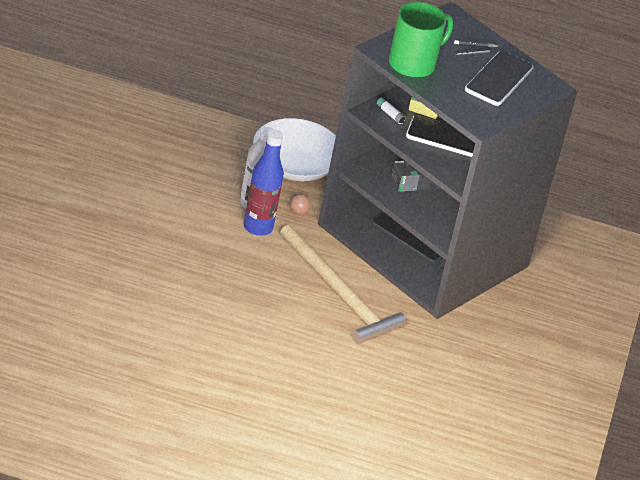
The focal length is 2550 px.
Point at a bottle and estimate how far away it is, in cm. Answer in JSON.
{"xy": [265, 188], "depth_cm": 490.1}
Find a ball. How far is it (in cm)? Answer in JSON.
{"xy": [300, 204], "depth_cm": 501.8}
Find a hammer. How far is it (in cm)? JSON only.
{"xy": [344, 292], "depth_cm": 485.9}
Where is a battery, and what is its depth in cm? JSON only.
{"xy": [391, 110], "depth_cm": 482.8}
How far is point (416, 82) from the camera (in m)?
4.70
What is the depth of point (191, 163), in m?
5.11
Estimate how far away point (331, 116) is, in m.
6.46
